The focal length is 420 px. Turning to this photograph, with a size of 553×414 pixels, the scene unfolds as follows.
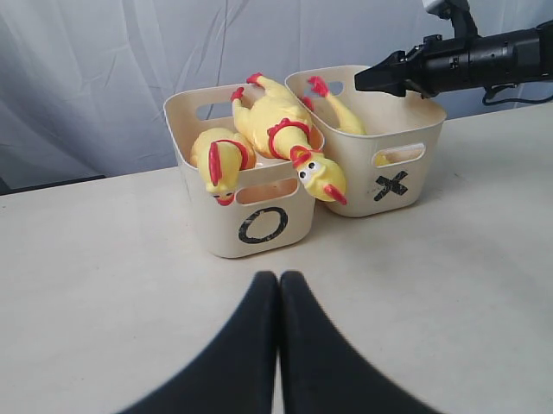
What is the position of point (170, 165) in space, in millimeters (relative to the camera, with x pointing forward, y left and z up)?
(935, 231, 49)

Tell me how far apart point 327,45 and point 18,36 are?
0.553 metres

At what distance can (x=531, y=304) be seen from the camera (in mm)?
503

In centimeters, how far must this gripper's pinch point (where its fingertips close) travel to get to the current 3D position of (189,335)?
38.5

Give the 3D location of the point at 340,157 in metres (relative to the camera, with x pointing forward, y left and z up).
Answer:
(0.565, -0.086, 0.040)

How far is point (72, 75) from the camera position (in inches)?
30.49

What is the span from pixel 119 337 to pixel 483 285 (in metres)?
0.431

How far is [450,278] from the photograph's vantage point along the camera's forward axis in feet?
1.757

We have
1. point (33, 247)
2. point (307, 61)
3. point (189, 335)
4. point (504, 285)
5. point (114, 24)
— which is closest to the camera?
point (189, 335)

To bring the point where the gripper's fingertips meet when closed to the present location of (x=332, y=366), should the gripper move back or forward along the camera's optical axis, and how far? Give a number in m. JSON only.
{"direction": "back", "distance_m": 0.048}

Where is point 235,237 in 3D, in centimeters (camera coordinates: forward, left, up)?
(53.2, 5.0, -6.3)

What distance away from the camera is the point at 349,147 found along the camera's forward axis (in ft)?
1.794

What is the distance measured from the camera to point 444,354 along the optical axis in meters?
0.449

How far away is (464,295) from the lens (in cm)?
51.4

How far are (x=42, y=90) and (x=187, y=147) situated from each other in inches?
14.65

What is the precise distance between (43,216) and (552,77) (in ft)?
2.210

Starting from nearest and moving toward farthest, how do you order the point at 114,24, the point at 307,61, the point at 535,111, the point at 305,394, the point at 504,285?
the point at 305,394
the point at 504,285
the point at 114,24
the point at 307,61
the point at 535,111

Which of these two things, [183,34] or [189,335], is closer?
[189,335]

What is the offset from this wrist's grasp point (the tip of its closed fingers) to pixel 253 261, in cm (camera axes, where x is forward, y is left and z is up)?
(43.9, 3.1, -6.6)

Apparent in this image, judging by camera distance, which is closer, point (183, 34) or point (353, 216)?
point (353, 216)

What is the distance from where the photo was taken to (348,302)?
50.4 cm

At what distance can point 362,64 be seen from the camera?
0.905 meters

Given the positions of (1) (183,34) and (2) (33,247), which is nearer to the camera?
(2) (33,247)

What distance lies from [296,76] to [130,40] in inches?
11.93

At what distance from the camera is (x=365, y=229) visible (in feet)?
2.003

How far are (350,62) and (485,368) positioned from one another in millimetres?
643

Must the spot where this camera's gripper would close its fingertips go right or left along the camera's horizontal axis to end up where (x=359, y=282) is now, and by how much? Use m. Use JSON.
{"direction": "right", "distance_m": 0.102}
